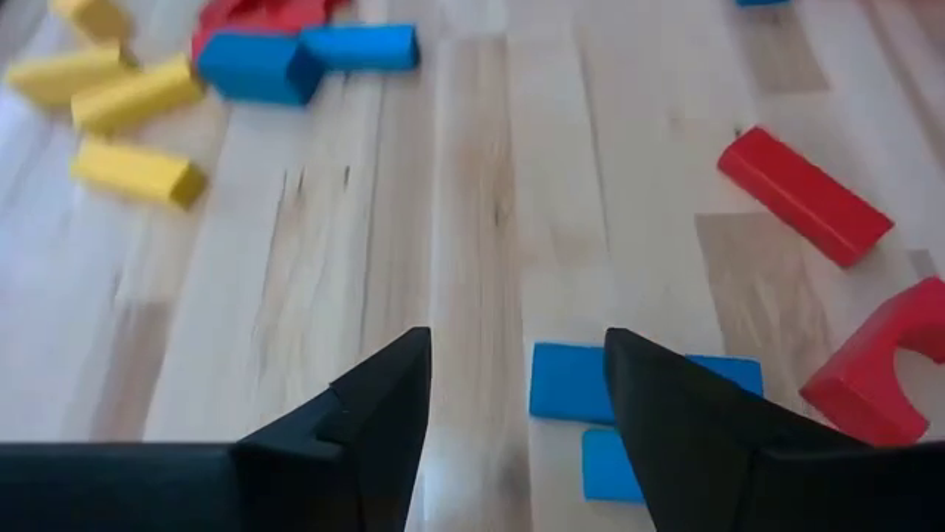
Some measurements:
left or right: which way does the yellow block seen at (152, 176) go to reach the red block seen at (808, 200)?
right
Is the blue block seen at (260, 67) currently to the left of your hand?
yes
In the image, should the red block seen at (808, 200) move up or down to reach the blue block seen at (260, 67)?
up
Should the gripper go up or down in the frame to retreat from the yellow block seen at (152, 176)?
down
